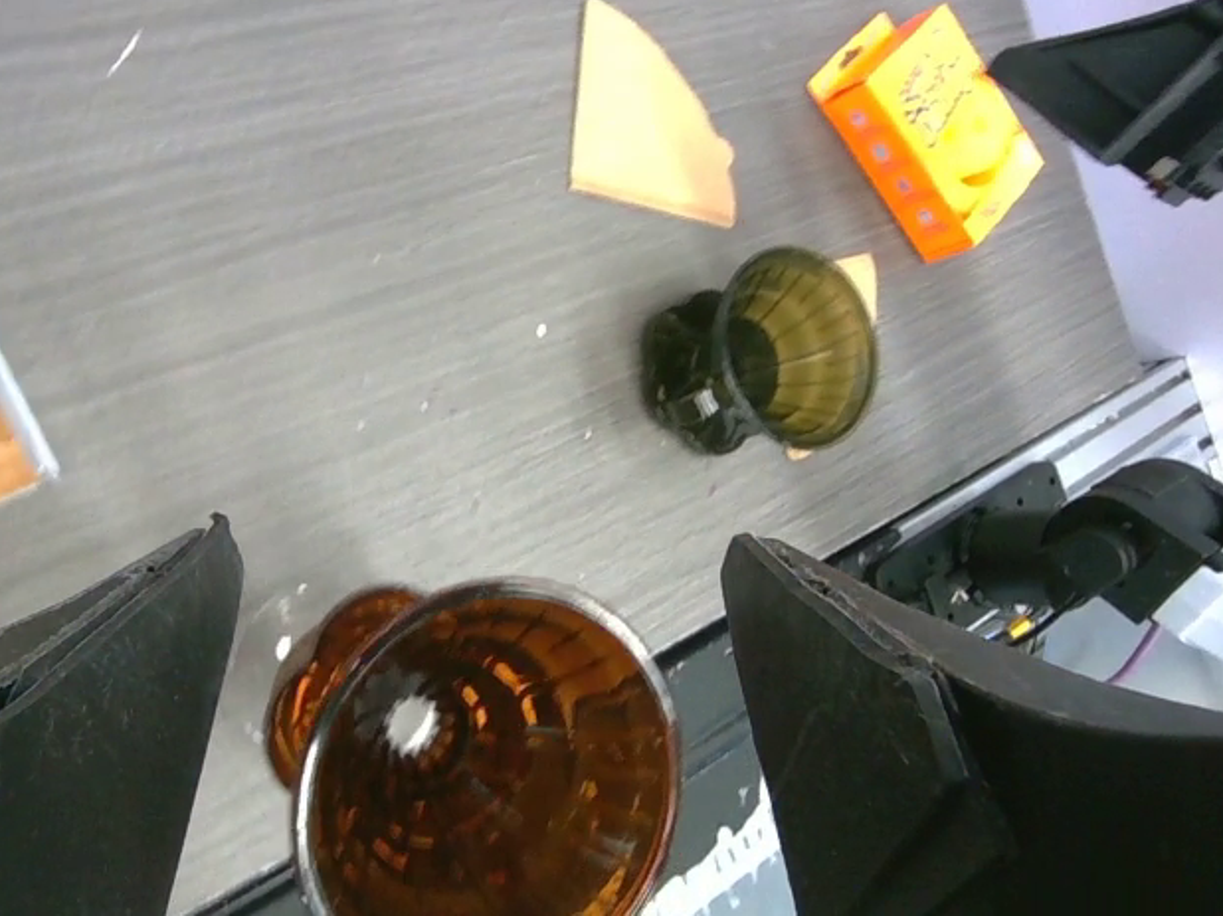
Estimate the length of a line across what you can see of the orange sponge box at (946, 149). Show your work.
True size ≈ 16.4 cm
Edge pixels: (863, 27), (996, 222)
Size in the image = √((996 - 863)² + (222 - 27)²) = 236 px
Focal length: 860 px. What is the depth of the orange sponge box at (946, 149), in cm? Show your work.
Depth = focal length · true size / size in the image = 860 · 16.4 / 236 = 59.8 cm
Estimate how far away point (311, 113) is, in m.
0.426
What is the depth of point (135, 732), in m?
0.105
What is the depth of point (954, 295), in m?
0.607
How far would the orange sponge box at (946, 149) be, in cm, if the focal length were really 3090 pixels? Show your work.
Depth = focal length · true size / size in the image = 3090 · 16.4 / 236 = 214.7 cm
